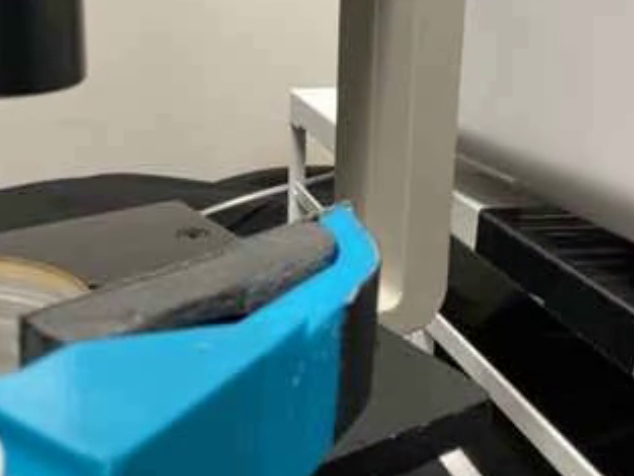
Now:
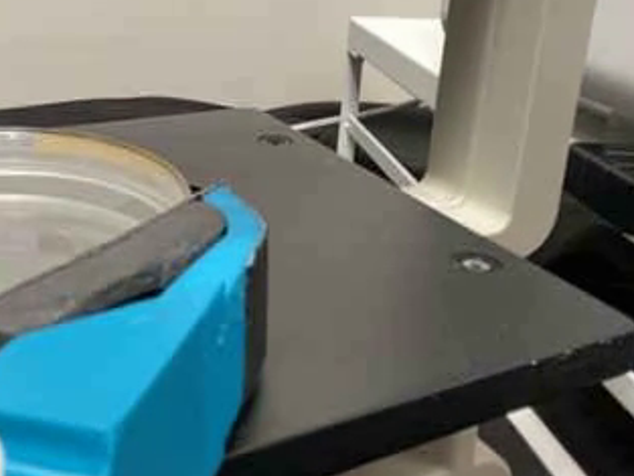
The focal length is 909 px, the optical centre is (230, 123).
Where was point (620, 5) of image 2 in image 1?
[510, 83]
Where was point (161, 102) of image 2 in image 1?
[117, 179]
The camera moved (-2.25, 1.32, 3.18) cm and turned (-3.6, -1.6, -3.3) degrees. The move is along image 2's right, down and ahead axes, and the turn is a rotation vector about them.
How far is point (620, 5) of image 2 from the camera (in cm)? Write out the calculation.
Same point in image 1: (510, 83)
Lens distortion: small
Without the rotation = (510, 83) rotated by (3.6, 1.6, 3.3) degrees = (543, 42)
Disparity in x = 543 - 620 = -77 px
Pixels from centre = 543 - 230 = 313 px
Depth = (focal length * move right - pixels from centre * move ahead) / disparity = (909 * (-2.25) - 313 * 3.18) / (-77) = (-2045.25 - 995.34) / (-77) = -3040.59 / (-77) = 39.5 cm
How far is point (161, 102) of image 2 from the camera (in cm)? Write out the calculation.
Same point in image 1: (117, 179)
Lens distortion: small
Without the rotation = (117, 179) rotated by (3.6, 1.6, 3.3) degrees = (141, 116)
Disparity in x = 141 - 161 = -20 px
Pixels from centre = 141 - 230 = -89 px
Depth = (focal length * move right - pixels from centre * move ahead) / disparity = (909 * (-2.25) - (-89) * 3.18) / (-20) = (-2045.25 - (-283.02)) / (-20) = -1762.23 / (-20) = 88.1 cm
